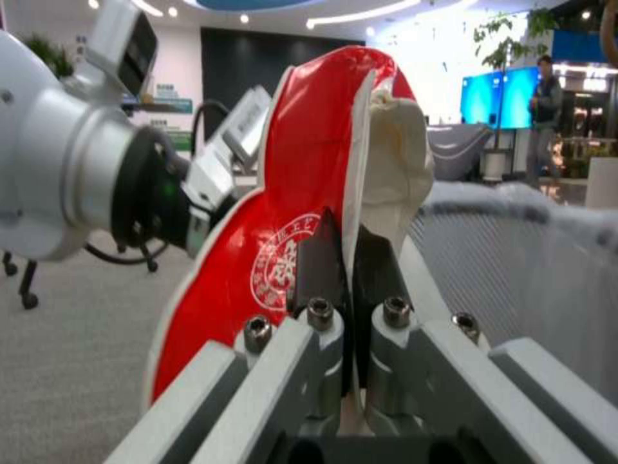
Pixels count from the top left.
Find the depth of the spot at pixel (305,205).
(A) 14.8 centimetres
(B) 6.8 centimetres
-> A
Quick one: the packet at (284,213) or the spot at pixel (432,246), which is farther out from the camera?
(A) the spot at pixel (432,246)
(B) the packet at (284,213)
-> A
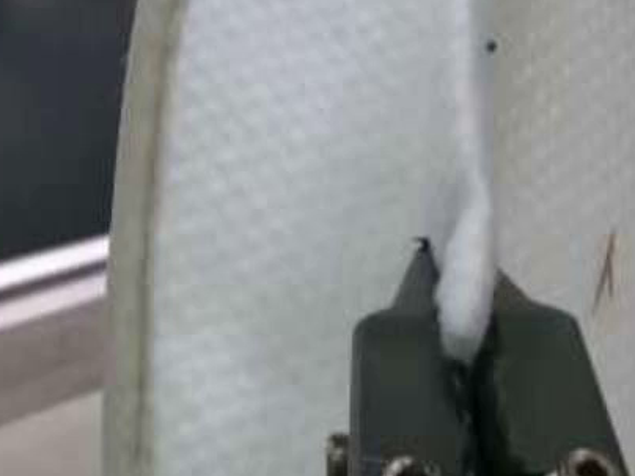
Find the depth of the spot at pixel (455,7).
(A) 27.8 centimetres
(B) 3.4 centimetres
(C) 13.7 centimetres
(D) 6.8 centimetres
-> C
